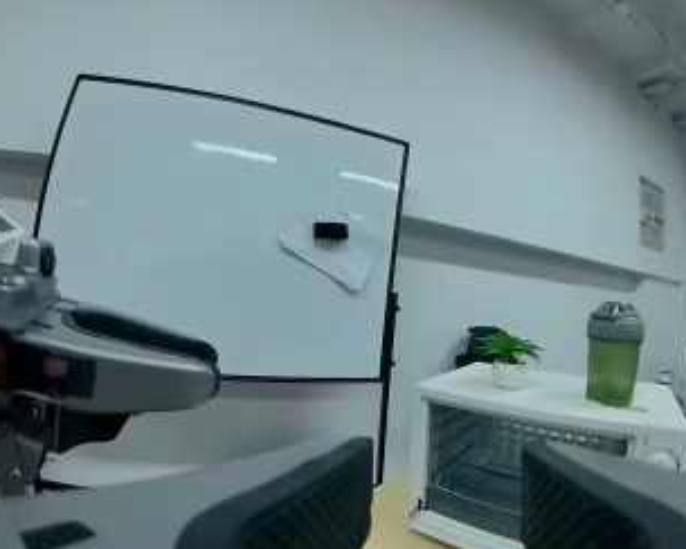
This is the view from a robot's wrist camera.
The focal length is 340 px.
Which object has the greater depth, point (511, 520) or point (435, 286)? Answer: point (435, 286)
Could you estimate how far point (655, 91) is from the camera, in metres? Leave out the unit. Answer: 1.83
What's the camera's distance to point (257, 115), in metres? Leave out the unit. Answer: 1.11
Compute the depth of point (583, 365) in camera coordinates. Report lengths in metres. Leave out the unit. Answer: 1.83
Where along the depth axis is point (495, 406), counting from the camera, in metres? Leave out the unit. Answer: 0.44
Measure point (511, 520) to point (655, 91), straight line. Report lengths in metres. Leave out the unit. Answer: 3.35
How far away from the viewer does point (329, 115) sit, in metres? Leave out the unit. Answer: 1.34
